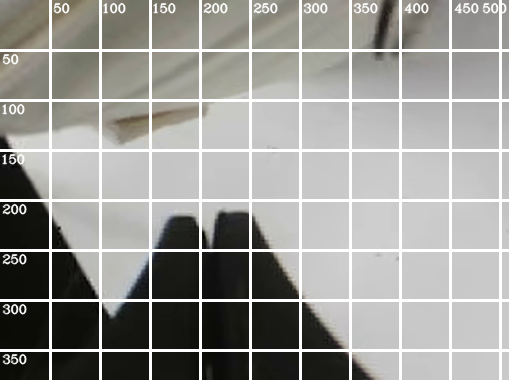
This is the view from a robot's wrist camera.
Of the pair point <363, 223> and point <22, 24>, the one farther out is point <363, 223>.
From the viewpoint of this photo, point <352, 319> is 23 cm away.
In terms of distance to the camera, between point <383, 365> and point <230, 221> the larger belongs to point <383, 365>.
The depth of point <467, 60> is 20 cm.
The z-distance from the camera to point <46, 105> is 12 cm.
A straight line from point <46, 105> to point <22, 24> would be 2 cm long.
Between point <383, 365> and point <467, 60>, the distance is 8 cm.
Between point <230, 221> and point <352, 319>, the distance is 12 cm.
